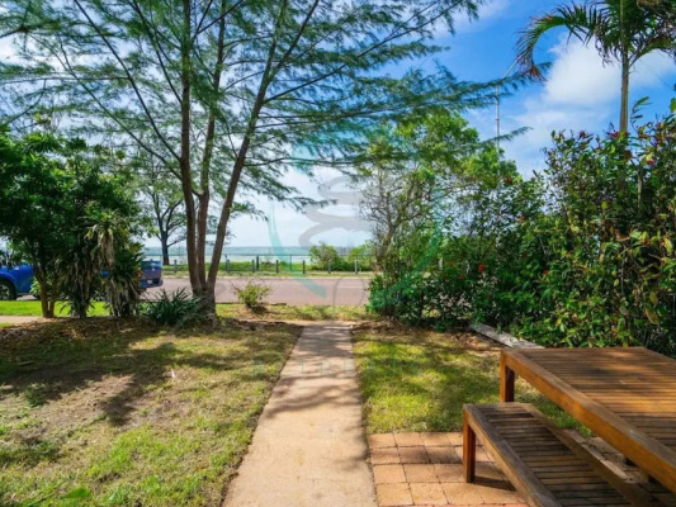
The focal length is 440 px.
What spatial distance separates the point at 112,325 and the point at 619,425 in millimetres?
7011

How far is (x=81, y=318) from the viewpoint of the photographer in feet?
23.5

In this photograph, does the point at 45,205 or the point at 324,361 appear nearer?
the point at 324,361

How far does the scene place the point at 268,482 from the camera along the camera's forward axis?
248 centimetres

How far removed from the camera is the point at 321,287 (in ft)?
48.8

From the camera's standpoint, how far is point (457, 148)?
697 centimetres

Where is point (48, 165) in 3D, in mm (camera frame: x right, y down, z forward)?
(-4347, -1326, 6603)

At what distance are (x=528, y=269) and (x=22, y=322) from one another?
25.5ft

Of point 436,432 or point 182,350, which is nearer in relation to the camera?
point 436,432

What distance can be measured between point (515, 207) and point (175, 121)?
540cm

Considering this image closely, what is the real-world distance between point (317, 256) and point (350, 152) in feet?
38.5

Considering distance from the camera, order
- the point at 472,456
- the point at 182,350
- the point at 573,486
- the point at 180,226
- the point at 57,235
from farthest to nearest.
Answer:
the point at 180,226
the point at 57,235
the point at 182,350
the point at 472,456
the point at 573,486

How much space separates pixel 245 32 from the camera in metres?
6.85

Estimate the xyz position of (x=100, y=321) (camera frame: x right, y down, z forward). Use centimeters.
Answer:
(-380, 109, 703)

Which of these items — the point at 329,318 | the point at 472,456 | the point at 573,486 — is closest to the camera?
the point at 573,486

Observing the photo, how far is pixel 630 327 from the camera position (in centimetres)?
360

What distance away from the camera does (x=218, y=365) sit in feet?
15.8

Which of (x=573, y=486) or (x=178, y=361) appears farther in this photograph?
(x=178, y=361)

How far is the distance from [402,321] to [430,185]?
2.99 meters

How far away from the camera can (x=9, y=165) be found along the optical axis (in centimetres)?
550

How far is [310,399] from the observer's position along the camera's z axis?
382 cm

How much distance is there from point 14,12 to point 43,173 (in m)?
3.25

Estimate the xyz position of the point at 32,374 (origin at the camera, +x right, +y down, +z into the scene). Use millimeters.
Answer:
(-3101, 1229, 4457)
